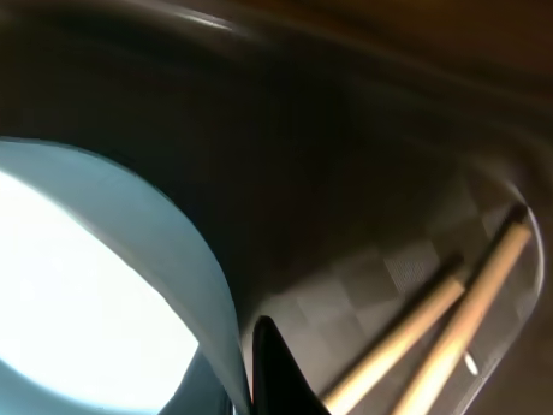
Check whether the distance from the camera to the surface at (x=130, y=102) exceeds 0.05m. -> Yes
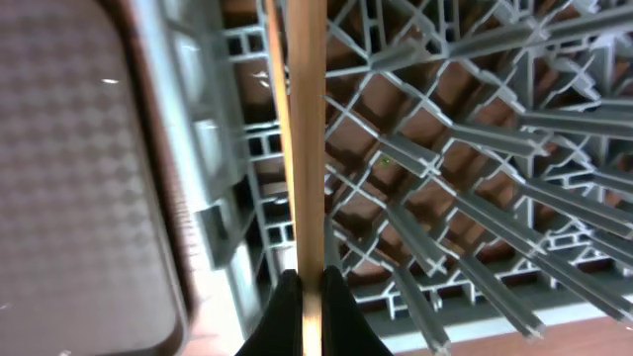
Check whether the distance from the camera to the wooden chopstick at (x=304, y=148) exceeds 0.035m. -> Yes
